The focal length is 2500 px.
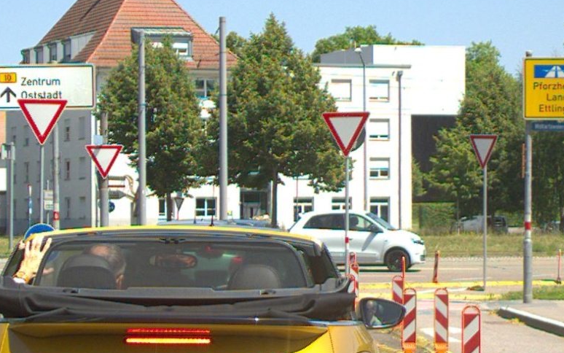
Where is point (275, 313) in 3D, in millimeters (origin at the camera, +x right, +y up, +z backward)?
(-24, -464, -8477)

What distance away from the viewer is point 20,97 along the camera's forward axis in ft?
146

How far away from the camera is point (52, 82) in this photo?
44508mm

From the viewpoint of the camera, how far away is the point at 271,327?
8505 mm

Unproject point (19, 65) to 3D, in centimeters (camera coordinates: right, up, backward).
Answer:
(-468, 197, -4447)

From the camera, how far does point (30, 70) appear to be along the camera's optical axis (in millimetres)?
44470

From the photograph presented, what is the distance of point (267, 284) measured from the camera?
9.55 m

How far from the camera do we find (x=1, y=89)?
44.1 m

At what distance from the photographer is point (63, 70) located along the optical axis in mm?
44541

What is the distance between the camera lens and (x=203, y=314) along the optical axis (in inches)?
336

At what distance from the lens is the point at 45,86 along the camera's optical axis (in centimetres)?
4447
